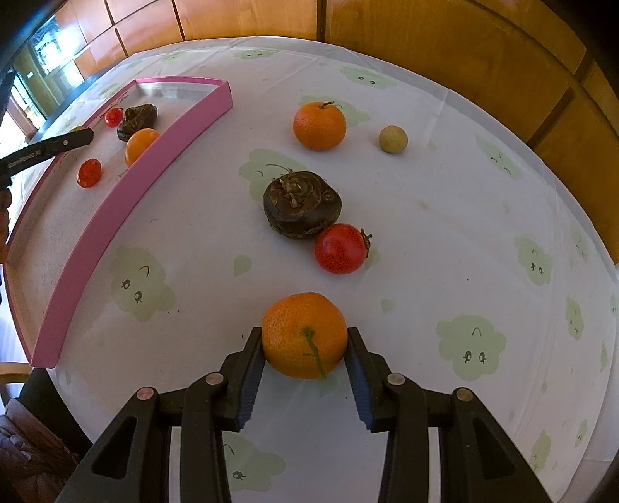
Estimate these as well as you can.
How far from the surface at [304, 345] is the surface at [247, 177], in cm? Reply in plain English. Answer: The straight-line distance between the surface at [247, 177] and the surface at [304, 345] is 12.3 centimetres.
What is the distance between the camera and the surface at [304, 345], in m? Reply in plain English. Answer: The surface at [304, 345] lies at roughly 0.094 metres from the camera.
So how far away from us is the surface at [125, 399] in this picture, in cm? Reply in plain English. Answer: Along the camera's viewing axis, the surface at [125, 399] is 10.6 centimetres out.
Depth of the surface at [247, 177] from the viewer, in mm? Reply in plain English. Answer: The range from the camera to the surface at [247, 177] is 158 millimetres.
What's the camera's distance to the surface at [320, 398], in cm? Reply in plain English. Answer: The surface at [320, 398] sits 11.6 centimetres from the camera.
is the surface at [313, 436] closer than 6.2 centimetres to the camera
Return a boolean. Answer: False
